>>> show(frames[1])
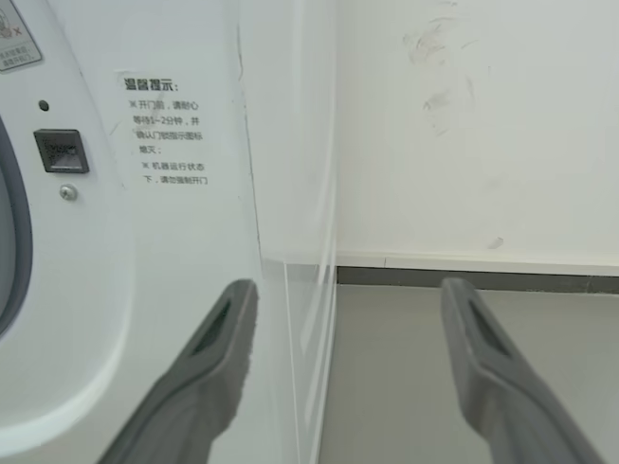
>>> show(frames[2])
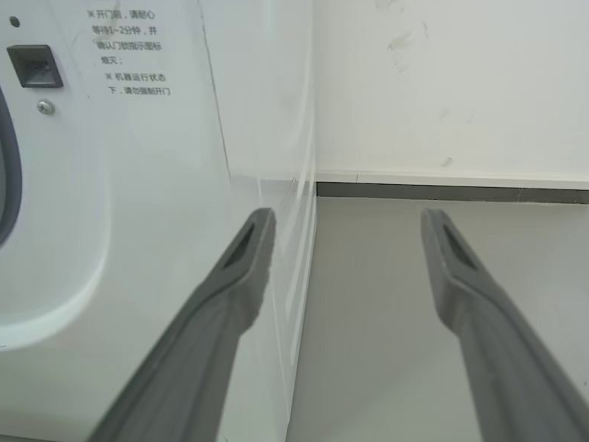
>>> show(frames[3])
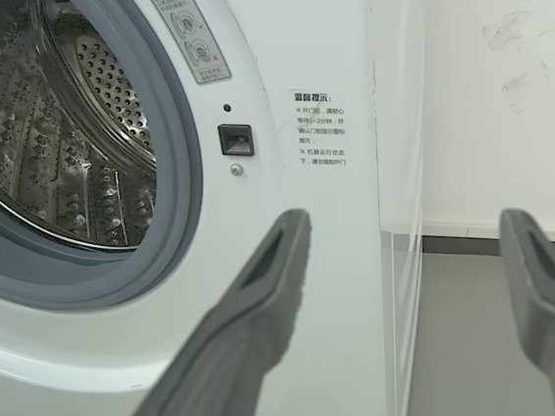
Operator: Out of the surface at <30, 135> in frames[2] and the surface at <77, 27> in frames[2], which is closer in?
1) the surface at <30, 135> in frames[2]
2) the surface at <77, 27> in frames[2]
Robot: 2
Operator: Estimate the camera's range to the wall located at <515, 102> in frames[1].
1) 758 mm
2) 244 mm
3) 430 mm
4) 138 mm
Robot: 1
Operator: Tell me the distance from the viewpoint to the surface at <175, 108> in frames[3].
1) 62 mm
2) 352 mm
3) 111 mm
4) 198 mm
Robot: 2
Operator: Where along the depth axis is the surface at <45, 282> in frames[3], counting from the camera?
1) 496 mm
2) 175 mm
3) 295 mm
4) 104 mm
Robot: 1
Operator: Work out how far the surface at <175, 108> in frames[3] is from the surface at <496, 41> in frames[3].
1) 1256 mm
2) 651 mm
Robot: 2
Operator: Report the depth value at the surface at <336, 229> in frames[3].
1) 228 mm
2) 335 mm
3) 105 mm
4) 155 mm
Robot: 2
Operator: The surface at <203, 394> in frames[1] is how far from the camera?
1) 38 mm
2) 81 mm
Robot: 2
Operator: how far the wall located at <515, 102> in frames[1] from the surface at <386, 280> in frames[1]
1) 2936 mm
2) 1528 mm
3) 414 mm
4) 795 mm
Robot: 3
